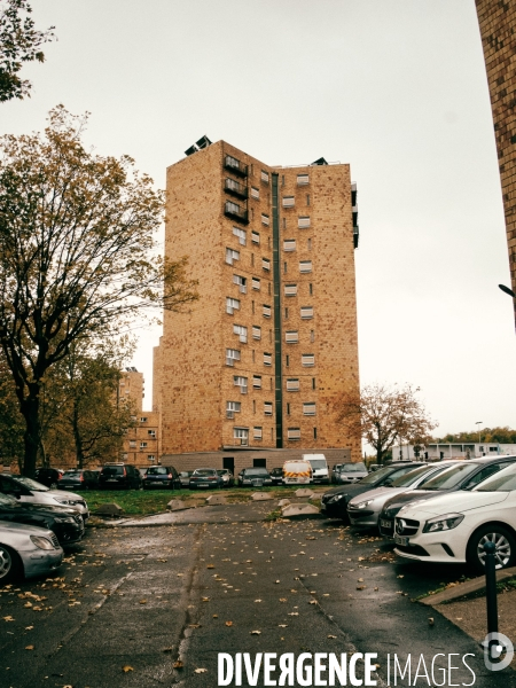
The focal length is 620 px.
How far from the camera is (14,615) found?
7.54m

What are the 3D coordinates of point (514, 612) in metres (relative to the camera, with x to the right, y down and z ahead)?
(2.70, 2.83, 6.56)

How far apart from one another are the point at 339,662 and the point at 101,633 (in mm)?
2656

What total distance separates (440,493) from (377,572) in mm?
1679

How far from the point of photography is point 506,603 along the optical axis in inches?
272

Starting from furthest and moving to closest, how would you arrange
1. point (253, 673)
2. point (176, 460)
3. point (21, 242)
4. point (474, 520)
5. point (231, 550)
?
point (176, 460) → point (21, 242) → point (231, 550) → point (474, 520) → point (253, 673)

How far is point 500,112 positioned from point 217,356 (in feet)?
139

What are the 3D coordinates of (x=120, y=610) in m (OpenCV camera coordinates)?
(-1.70, 3.31, 7.75)

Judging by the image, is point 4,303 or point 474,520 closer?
point 474,520

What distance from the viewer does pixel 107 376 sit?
1315 inches

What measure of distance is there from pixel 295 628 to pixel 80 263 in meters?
18.5

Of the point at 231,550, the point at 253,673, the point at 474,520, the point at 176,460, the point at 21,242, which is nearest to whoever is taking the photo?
the point at 253,673

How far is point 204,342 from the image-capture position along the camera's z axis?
5181 cm

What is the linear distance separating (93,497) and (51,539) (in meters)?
19.5

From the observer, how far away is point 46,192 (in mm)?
22156

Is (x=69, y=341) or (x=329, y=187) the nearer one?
(x=69, y=341)

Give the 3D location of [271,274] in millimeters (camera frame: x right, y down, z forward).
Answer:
(1232, -6482, 58281)

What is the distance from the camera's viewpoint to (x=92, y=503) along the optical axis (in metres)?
24.1

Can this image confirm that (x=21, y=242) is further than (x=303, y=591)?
Yes

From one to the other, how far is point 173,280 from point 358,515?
14.1m

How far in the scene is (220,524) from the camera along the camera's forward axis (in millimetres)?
18078

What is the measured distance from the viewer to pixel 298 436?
2215 inches

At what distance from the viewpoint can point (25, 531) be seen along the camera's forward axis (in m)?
9.59
